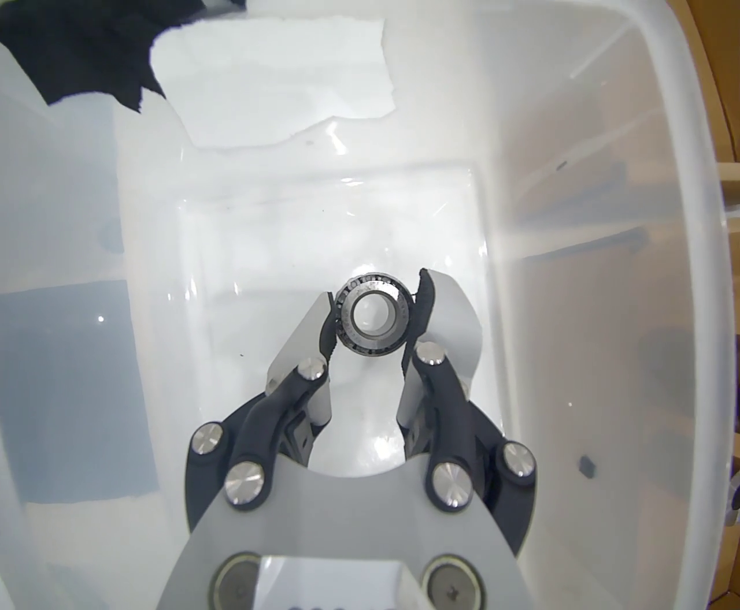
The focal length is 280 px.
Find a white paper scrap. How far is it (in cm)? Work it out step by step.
Location: (277, 81)
Edge pixels: (164, 93), (384, 59)
Size in pixels = sqrt((384 - 164)^2 + (93 - 59)^2) = 223 px
Actual size ≈ 6.7 cm
Depth = focal length * actual size / size in pixels = 280 * 6.7 / 223 = 8.4 cm
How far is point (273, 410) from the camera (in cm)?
7.4
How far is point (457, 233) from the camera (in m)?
0.15
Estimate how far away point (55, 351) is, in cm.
14.1
